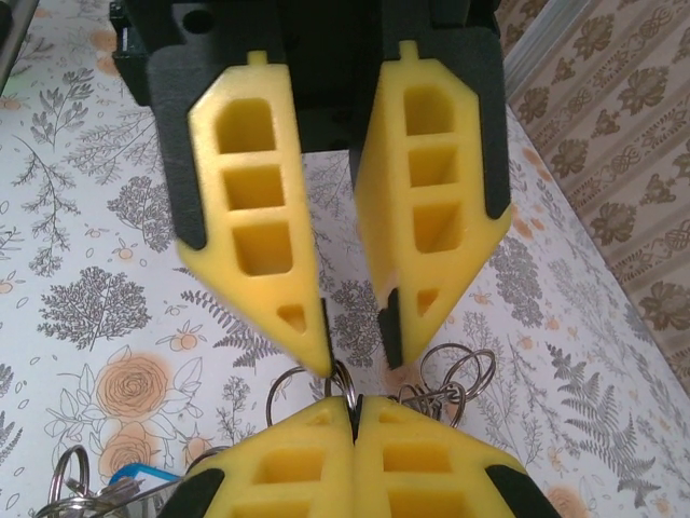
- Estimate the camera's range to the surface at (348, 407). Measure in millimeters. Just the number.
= 84
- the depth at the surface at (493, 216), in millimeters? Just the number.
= 87
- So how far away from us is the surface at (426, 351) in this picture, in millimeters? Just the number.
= 369
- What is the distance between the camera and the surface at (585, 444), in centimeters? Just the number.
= 38.4
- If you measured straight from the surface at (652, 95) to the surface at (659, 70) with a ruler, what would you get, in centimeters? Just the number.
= 3.4
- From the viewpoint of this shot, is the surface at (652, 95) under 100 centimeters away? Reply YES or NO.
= YES
